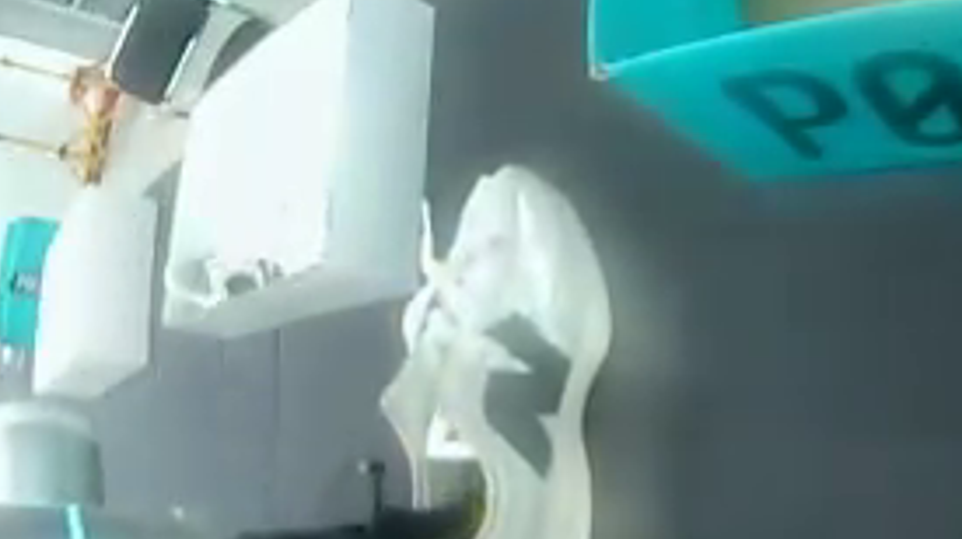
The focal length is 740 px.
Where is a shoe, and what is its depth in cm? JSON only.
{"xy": [508, 320], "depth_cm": 46.5}
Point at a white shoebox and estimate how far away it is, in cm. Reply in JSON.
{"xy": [355, 162], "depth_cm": 59.1}
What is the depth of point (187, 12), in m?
1.518
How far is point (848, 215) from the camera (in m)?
0.384
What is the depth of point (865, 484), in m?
0.360
